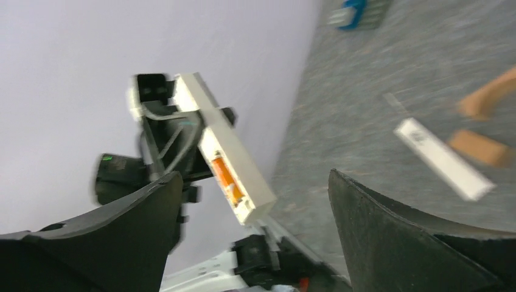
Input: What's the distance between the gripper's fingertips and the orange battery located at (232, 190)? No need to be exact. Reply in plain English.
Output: Straight-line range from the fingertips to the orange battery located at (232, 190): 2 inches.
